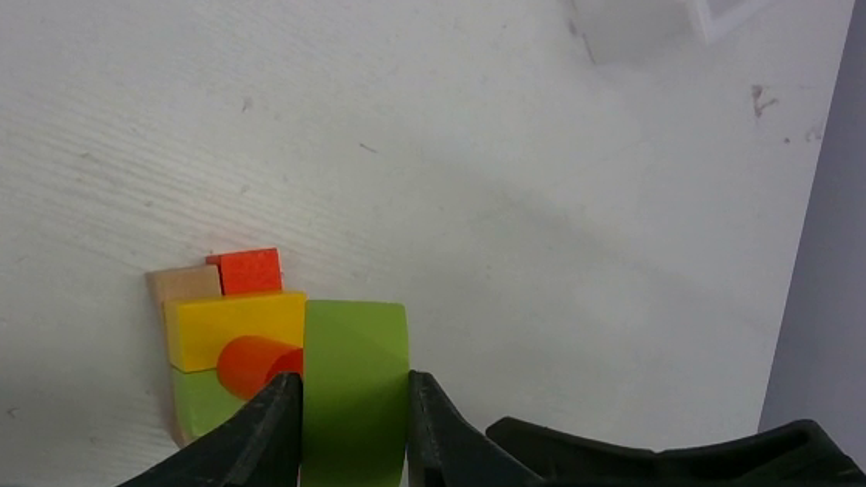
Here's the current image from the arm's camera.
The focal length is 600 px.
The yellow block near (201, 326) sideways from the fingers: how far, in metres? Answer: 0.056m left
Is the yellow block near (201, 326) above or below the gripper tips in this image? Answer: above
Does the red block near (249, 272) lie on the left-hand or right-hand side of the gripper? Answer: left
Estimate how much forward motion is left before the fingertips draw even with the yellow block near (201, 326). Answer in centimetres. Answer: around 6.3cm
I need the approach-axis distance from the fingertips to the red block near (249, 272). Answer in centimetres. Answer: around 10.0cm
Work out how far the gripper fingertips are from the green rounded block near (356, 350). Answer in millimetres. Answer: around 21mm
